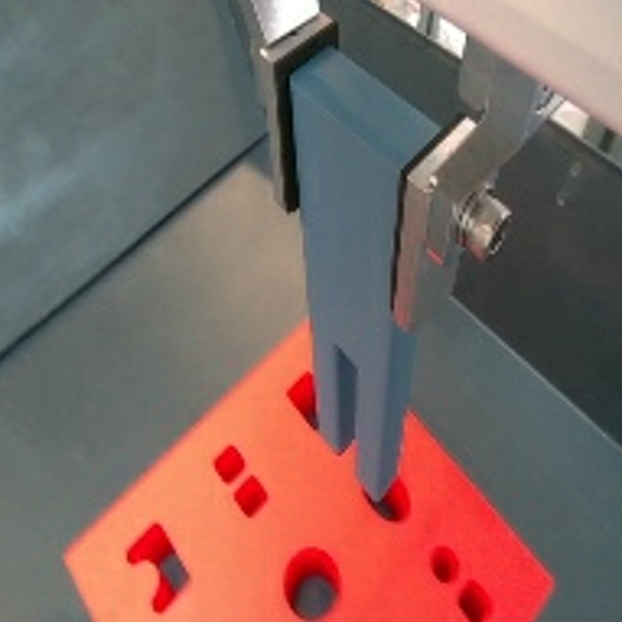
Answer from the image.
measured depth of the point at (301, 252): 0.52 m
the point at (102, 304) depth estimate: 0.49 m
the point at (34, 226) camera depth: 0.48 m
